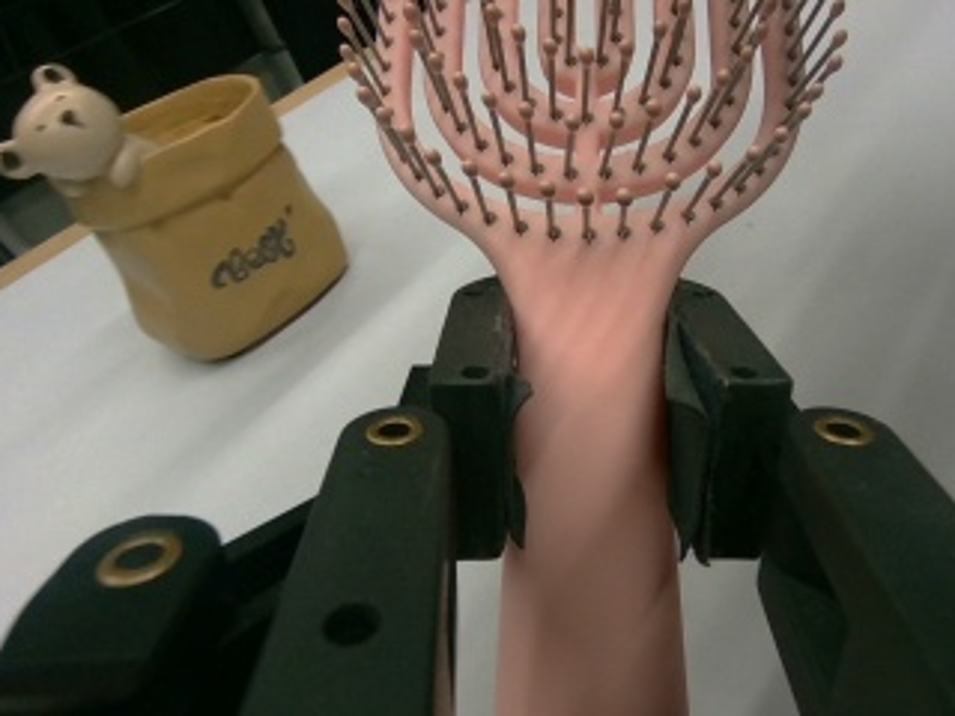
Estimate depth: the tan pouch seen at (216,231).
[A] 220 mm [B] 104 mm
[A]
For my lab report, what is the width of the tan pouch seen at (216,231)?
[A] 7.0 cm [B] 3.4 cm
[A]
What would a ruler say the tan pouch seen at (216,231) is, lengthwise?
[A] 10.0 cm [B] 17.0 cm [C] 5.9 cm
[A]
